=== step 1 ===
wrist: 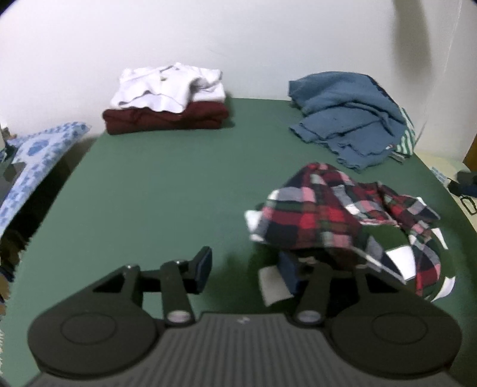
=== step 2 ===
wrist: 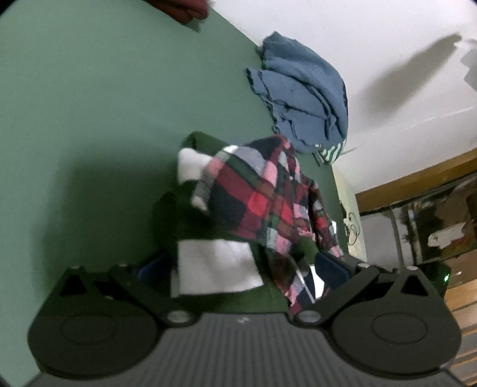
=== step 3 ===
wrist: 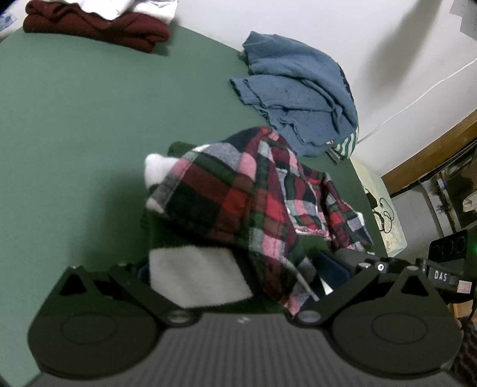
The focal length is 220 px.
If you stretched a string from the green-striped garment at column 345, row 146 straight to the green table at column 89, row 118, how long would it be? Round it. Around 19 inches, point to point.
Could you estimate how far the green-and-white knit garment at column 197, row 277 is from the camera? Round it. The depth is 4 inches.
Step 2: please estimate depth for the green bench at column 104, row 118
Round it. About 5 inches from the camera.
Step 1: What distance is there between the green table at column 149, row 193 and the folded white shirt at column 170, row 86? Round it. Close to 9 inches.
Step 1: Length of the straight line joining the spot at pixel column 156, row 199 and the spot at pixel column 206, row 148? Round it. Around 5 inches, point to point.
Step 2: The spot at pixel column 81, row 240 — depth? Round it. Somewhere near 4 inches.
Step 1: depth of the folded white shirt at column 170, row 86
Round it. That's 14 inches.
